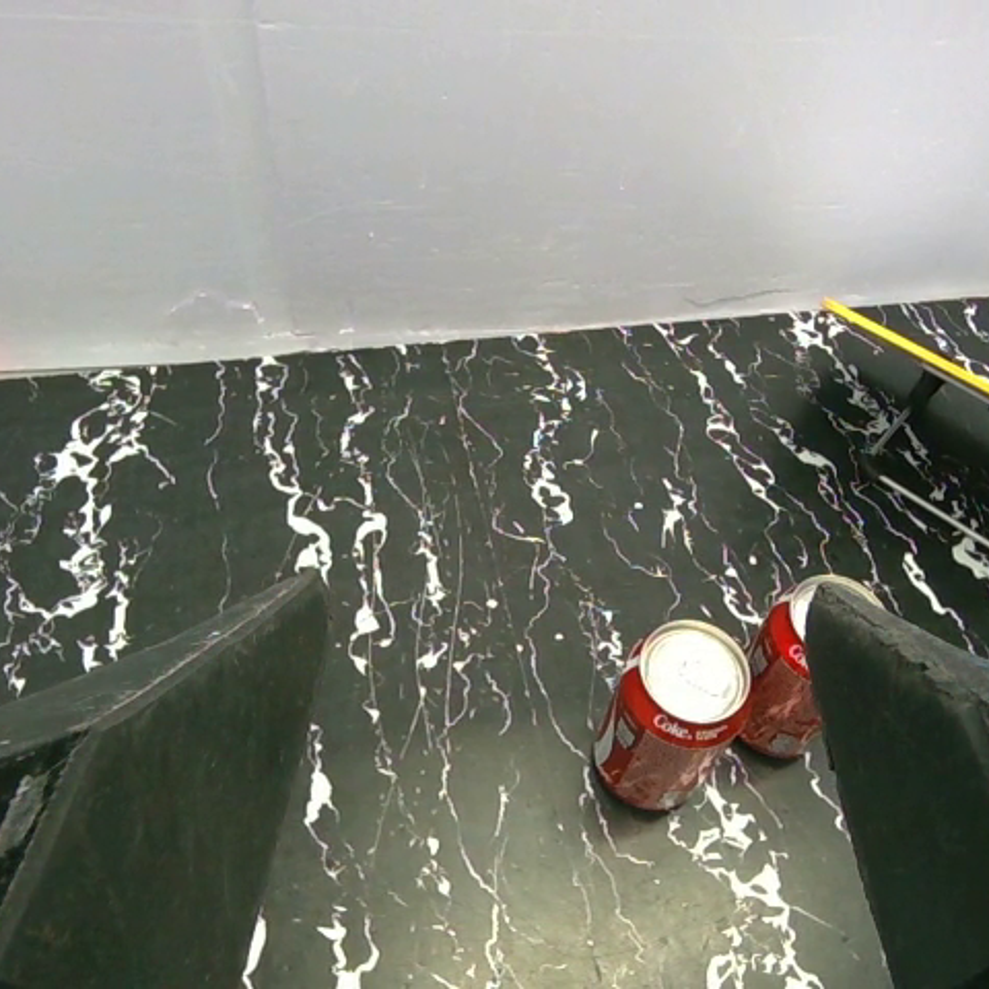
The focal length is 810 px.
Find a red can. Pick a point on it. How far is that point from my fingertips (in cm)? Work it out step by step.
Where the fingertips would meet: at (562, 602), depth ≈ 14.9 cm
Red can: at (676, 711), depth ≈ 37.0 cm
Forward = object depth - fingertip depth = 37.0 - 14.9 = 22.1 cm
Right of the fingertips ≈ 5.0 cm
Down from the fingertips ≈ 7.8 cm
Total distance = √(forward² + right² + down²) = √(22.1² + 5.0² + 7.8²) = 24.0 cm
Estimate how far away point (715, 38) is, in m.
0.56
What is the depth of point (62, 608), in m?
0.48
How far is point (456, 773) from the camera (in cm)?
45.2
